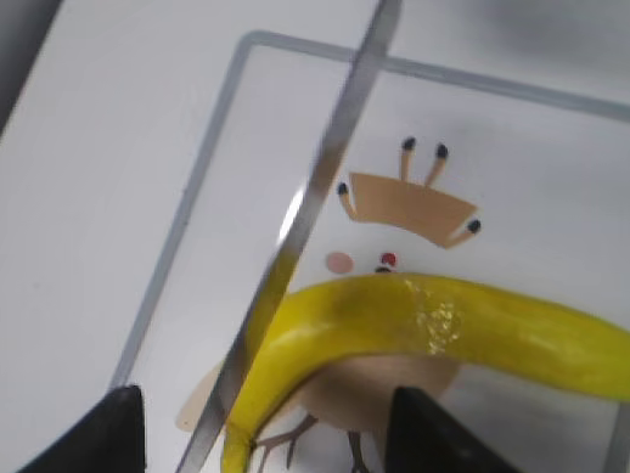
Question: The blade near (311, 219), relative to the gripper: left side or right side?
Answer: Right.

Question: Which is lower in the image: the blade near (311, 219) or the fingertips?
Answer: The fingertips.

